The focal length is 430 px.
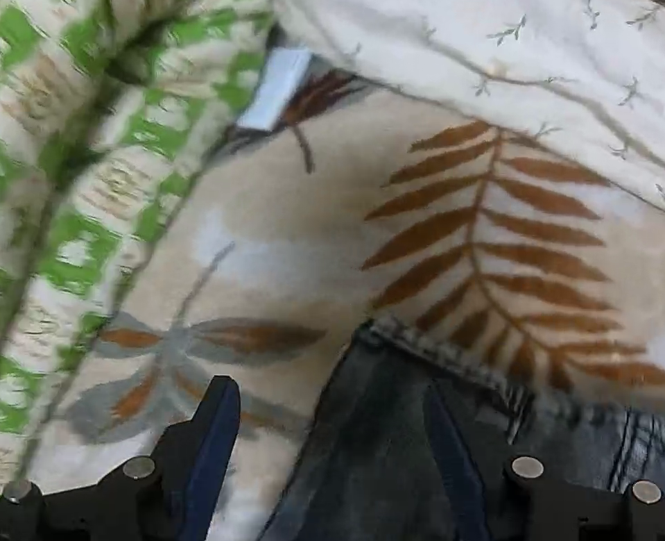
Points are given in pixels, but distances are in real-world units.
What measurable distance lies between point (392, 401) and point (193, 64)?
20.4 cm

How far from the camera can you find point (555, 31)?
0.604 feet

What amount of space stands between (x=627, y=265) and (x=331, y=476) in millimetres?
154

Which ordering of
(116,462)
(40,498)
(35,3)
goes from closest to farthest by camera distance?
(40,498) → (35,3) → (116,462)

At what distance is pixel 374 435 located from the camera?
138mm

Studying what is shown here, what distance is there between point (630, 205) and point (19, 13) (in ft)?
0.991

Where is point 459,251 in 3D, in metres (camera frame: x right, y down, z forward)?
(0.057, -0.009, 0.184)

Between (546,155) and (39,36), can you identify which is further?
(546,155)

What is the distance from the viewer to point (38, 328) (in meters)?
0.193

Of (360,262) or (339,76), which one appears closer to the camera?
(360,262)

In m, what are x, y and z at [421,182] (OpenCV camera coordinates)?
(0.043, -0.043, 0.201)

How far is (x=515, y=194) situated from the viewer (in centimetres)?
18.5

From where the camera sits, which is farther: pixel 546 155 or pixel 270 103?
pixel 270 103

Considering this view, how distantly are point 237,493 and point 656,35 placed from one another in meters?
0.329

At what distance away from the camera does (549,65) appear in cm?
18.7

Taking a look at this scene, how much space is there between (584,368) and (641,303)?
0.135 ft

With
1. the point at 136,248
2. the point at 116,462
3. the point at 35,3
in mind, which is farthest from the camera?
the point at 136,248

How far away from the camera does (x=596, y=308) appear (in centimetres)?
15.7

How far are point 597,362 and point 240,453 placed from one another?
16.0 centimetres

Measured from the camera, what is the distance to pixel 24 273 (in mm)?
183

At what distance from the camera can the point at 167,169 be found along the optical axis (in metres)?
0.225

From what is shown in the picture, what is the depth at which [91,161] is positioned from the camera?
202 mm

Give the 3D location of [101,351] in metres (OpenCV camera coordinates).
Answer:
(-0.136, 0.047, 0.221)
